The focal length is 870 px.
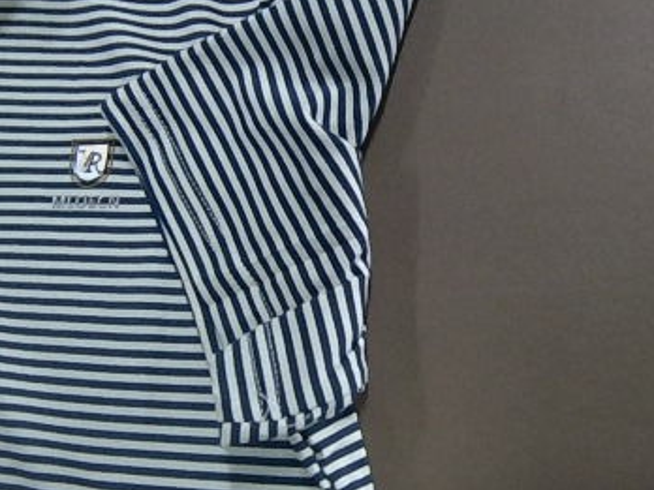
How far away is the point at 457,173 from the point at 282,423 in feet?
0.370

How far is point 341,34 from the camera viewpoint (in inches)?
13.31

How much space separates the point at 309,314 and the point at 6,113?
7.07 inches

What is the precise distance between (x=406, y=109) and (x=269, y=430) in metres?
0.134

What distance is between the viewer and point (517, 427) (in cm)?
29.7

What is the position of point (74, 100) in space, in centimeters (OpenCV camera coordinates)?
(-10.8, -6.2, 38.9)

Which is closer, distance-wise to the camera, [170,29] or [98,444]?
[98,444]

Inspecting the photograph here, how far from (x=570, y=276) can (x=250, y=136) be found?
0.136 m

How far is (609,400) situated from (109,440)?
0.619 ft

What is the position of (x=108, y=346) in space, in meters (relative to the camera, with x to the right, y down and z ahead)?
(-0.086, 0.040, 0.354)

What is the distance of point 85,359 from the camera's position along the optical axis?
0.356 m

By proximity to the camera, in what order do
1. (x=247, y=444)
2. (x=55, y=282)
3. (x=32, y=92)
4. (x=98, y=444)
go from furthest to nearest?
(x=32, y=92)
(x=55, y=282)
(x=98, y=444)
(x=247, y=444)

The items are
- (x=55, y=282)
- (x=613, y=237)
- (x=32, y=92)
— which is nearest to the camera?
(x=613, y=237)

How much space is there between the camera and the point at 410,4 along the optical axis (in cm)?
34.0

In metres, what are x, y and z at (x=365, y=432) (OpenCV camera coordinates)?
(0.014, 0.068, 0.316)

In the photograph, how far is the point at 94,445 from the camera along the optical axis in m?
0.345

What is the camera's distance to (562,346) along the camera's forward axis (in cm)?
29.8

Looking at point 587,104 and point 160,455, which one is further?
point 160,455

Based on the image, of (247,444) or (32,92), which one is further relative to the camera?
(32,92)

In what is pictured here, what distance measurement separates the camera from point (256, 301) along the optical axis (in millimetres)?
330

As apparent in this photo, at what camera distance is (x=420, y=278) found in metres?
0.322

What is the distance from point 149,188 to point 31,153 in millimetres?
64

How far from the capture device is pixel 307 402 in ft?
0.982
